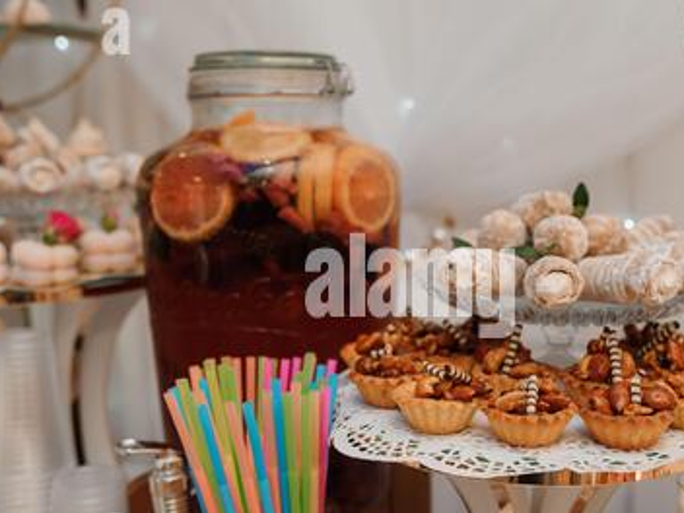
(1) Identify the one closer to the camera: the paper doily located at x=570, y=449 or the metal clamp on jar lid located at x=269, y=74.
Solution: the paper doily
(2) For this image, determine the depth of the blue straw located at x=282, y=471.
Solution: 102.7cm
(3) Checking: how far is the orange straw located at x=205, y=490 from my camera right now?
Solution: 102.3cm
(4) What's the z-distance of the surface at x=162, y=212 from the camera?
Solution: 117.1cm
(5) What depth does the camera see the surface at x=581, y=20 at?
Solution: 120.0cm
